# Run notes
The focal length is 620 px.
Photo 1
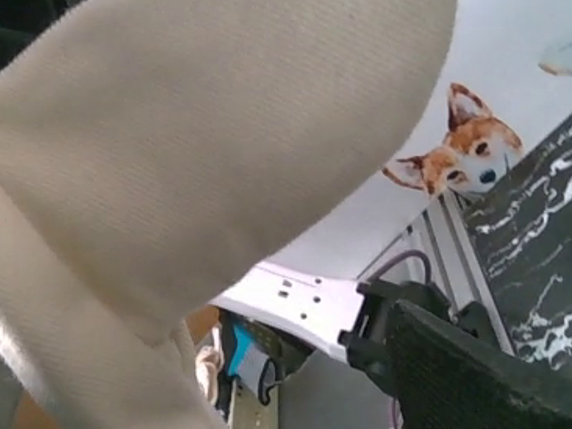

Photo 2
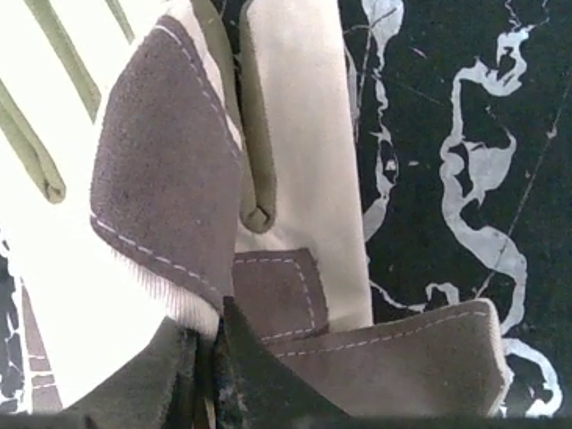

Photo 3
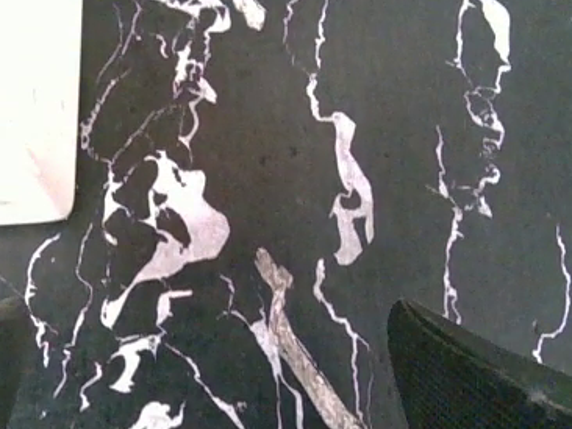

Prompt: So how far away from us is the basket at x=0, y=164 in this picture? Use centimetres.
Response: About 13.1 centimetres

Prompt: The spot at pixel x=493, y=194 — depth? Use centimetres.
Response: About 20.4 centimetres

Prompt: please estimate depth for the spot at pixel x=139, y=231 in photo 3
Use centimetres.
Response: About 18.8 centimetres

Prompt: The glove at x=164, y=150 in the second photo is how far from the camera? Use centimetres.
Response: About 13.9 centimetres

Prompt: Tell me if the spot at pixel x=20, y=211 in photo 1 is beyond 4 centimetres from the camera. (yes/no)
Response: Yes

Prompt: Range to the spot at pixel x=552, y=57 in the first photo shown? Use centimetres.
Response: About 73.9 centimetres

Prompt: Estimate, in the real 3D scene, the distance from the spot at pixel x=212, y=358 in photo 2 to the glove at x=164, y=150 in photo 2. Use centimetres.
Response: About 4.9 centimetres

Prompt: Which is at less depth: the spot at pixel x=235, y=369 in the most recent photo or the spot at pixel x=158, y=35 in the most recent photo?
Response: The spot at pixel x=235, y=369 in the most recent photo

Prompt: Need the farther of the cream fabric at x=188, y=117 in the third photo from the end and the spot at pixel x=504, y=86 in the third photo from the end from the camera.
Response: The spot at pixel x=504, y=86 in the third photo from the end

